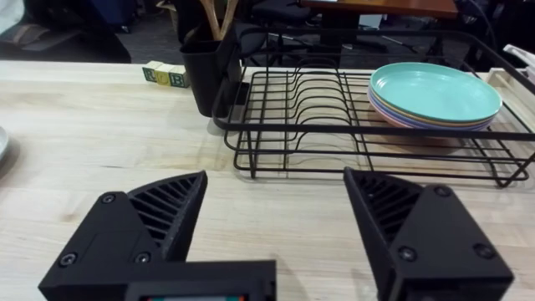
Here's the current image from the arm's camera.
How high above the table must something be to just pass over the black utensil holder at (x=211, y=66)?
approx. 13.1 cm
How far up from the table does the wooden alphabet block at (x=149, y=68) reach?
approx. 2.9 cm
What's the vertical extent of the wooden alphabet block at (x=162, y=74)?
approx. 2.9 cm
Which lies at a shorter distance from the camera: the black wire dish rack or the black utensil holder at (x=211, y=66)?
the black utensil holder
